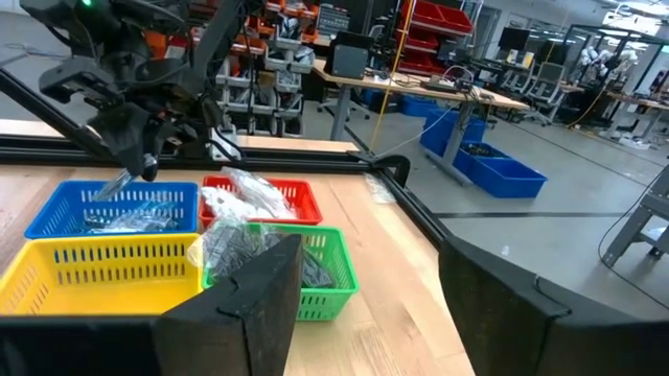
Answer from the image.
[INFO] nearest pick (the surface at (556, 66), the surface at (589, 241)): The surface at (589, 241).
[INFO] lens-to-surface at (359, 250) distance: 0.49 m.
[INFO] the surface at (142, 198) depth from viewpoint: 0.44 m.
[INFO] depth at the surface at (326, 73): 2.12 m.
[INFO] the surface at (654, 89) distance from viewpoint: 4.73 m.
[INFO] depth reading for the surface at (165, 267): 0.37 m.
